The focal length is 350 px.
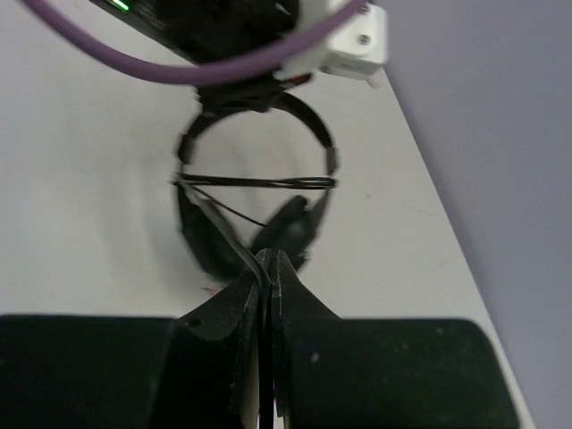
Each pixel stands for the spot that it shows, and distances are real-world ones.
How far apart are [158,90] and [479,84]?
50.3 cm

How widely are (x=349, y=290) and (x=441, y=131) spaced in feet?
1.156

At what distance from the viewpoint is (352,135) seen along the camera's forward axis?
2.055 ft

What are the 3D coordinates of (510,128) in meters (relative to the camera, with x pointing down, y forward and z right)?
(-0.141, 0.534, 0.346)

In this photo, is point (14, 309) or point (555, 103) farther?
point (555, 103)

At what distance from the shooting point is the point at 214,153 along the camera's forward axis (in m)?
0.498

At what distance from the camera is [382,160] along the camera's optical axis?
2.087 feet

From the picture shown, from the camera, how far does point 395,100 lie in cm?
71.3

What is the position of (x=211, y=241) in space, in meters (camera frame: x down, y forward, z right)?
(0.020, 0.325, -0.070)

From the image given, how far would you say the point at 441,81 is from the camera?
623mm

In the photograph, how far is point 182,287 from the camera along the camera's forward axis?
1.368 feet

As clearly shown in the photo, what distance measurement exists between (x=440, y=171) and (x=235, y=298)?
2.128 feet

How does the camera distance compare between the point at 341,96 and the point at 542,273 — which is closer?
the point at 542,273

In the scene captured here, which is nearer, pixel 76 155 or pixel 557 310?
pixel 76 155

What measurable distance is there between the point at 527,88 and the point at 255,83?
0.457 meters

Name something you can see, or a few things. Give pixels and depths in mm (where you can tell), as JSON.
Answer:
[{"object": "thin black cable", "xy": [214, 218]}, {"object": "headphones", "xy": [255, 193], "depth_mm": 502}]

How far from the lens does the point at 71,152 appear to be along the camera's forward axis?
0.416 meters

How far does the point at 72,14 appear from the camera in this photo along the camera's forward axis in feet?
1.570
